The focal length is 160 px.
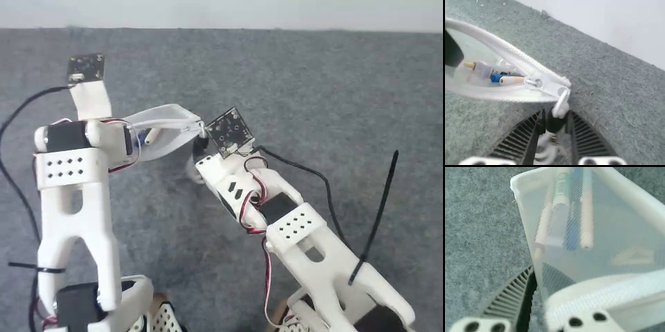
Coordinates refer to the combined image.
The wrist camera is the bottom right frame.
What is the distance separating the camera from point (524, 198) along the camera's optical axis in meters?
0.19

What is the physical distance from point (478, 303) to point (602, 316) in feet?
0.72

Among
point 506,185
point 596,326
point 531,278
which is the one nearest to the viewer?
point 596,326

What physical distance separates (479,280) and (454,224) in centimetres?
8.8

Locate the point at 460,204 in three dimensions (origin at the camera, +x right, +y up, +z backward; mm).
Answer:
(-128, 61, -220)

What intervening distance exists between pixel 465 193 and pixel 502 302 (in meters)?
0.19

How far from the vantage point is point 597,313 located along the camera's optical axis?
7.3 cm

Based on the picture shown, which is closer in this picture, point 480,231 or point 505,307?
point 505,307

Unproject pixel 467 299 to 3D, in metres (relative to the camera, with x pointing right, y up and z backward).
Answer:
(-0.128, -0.077, -0.236)

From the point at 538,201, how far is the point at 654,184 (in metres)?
0.17

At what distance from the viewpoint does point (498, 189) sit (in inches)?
8.63

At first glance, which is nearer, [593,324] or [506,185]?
[593,324]

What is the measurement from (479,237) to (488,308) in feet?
0.54

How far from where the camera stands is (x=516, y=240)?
22.5 centimetres

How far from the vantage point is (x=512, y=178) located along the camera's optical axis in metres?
0.21

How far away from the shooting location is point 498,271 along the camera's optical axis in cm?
23.0

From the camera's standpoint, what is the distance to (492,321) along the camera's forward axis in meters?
0.07

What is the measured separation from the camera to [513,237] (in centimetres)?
22.4

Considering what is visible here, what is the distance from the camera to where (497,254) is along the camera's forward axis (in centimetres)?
22.7

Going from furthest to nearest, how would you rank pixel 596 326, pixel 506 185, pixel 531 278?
pixel 506 185
pixel 531 278
pixel 596 326

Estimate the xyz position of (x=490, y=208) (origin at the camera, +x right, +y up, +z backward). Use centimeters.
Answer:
(-8.7, 5.6, -22.1)

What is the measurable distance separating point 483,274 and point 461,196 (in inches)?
4.49

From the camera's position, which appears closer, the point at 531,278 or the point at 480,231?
the point at 531,278
